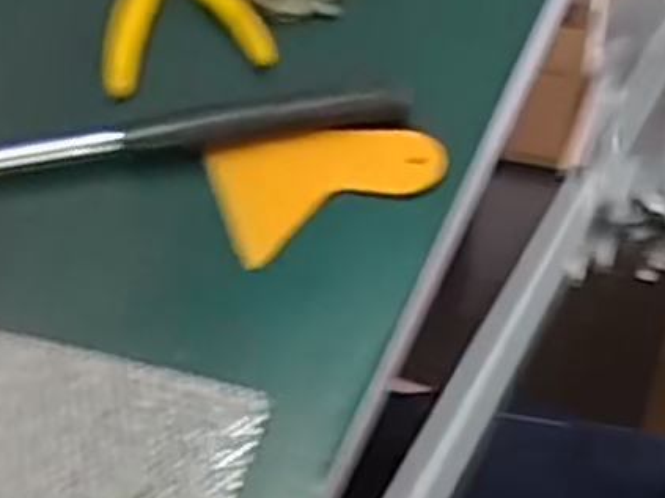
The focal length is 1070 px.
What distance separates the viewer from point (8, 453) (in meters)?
0.43

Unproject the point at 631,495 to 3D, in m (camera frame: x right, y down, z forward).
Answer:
(0.129, 0.107, 0.447)

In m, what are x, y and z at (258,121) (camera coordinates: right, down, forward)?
(-0.033, -0.057, 0.504)

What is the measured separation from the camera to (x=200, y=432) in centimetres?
42.2

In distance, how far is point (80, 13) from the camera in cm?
70.3

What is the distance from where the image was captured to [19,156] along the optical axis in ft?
1.62

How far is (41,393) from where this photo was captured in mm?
442

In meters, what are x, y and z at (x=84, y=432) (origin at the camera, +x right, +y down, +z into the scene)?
(-0.096, 0.072, 0.430)

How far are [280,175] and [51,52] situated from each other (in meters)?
0.28

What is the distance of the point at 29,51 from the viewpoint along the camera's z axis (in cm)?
71.5

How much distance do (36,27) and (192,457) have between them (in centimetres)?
38.6

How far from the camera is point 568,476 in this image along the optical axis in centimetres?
47.6

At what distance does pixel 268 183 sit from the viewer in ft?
1.64

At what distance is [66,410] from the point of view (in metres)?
0.44
